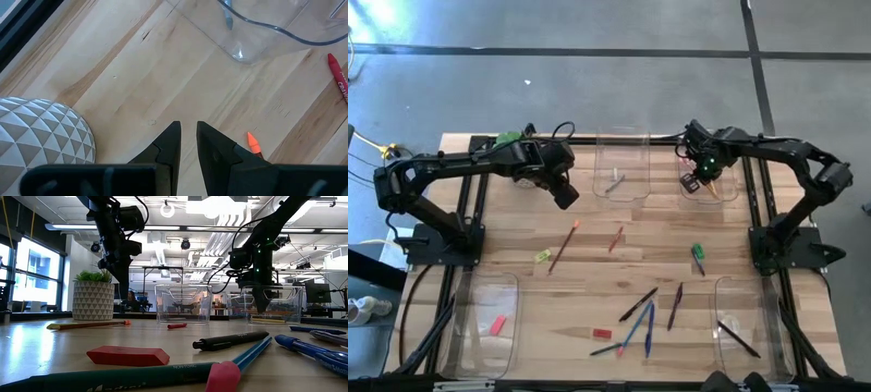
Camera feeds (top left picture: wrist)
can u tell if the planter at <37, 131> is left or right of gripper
Left.
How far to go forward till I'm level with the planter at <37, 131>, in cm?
~1.7 cm.
